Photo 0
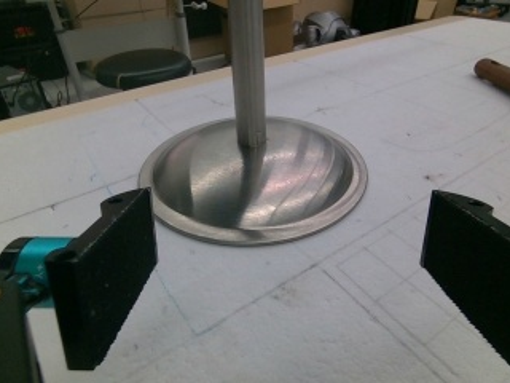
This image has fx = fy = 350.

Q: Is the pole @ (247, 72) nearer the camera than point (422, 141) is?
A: yes
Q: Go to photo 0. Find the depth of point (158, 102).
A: 32.9 cm
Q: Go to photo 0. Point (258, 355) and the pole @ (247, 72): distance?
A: 15.6 cm
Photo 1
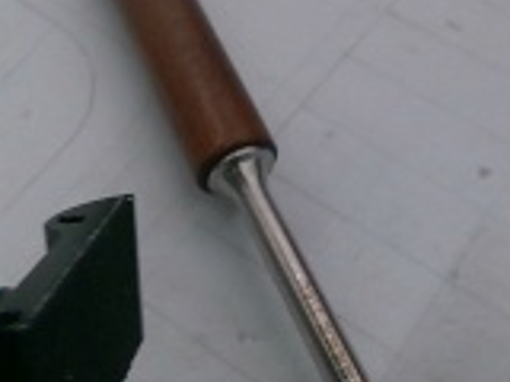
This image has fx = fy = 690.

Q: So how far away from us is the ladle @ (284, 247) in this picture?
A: 12.7 cm
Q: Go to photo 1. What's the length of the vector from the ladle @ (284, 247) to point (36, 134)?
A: 6.3 cm
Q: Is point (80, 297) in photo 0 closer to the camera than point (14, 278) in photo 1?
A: yes
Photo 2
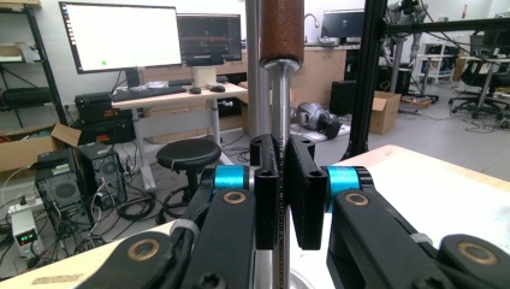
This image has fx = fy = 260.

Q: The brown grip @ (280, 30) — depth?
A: 9.6 cm
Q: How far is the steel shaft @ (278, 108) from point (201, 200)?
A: 4.8 cm
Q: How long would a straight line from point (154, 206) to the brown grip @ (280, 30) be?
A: 171.7 cm
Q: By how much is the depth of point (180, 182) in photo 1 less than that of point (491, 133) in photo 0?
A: 11.5 cm
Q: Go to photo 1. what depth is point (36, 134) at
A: 15.4 cm
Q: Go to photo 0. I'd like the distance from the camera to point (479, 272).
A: 8.1 cm
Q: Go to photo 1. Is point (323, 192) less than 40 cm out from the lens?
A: yes
